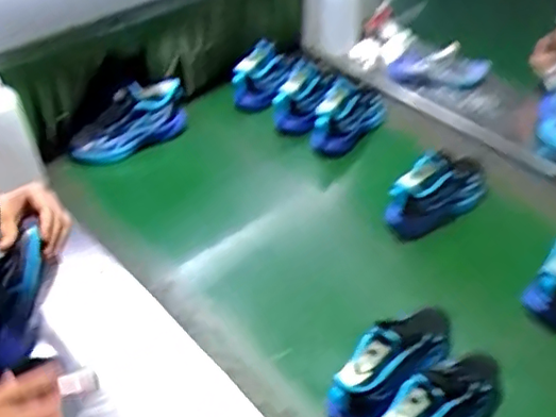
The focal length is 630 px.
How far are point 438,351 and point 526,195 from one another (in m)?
0.460

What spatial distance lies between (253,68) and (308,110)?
0.234 metres

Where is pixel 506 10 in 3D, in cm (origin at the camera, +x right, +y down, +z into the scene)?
(62.3, -54.0, 171.0)

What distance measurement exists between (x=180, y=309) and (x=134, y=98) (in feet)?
2.015

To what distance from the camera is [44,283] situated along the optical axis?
94.7cm

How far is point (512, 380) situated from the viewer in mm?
964

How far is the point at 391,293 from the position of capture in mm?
1283

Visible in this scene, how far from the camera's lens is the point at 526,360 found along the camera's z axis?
3.274 ft

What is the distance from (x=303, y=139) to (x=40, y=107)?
58.1 centimetres

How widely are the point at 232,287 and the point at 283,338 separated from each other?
0.153m

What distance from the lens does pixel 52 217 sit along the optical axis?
3.060 ft

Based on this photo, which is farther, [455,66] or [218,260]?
[455,66]

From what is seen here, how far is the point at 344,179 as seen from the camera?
1.426 meters

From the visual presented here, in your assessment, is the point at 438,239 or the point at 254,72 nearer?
the point at 438,239

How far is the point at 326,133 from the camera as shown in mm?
1376

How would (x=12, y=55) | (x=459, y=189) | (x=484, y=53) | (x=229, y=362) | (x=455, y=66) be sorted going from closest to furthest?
(x=229, y=362)
(x=459, y=189)
(x=12, y=55)
(x=455, y=66)
(x=484, y=53)

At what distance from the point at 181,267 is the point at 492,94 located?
84.3 centimetres

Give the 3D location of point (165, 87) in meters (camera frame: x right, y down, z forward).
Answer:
(-0.280, -0.300, 1.576)

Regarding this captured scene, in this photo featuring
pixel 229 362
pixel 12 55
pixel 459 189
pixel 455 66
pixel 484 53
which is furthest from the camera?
pixel 484 53

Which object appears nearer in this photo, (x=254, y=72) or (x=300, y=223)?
(x=300, y=223)

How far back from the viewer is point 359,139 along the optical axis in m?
1.459

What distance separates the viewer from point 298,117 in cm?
145.9

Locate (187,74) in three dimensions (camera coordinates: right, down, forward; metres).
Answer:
(-0.234, -0.346, 1.640)
